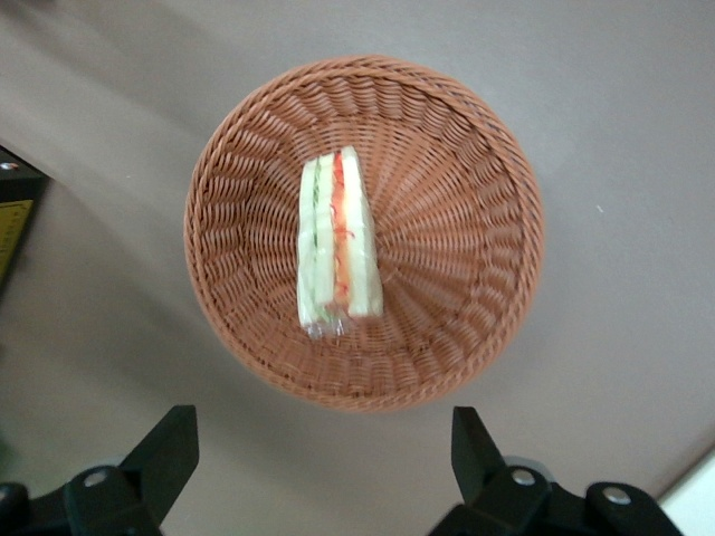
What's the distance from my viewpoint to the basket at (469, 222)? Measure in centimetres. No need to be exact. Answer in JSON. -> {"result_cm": 38}
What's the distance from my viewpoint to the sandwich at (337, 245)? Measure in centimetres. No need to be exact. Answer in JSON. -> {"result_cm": 32}
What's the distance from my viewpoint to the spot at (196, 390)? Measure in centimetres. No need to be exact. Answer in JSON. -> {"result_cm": 46}
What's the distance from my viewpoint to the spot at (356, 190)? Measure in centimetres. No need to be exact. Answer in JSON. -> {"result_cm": 33}
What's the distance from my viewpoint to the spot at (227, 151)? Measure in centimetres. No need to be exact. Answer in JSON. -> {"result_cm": 35}
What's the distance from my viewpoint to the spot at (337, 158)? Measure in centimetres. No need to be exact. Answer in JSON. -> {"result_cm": 35}
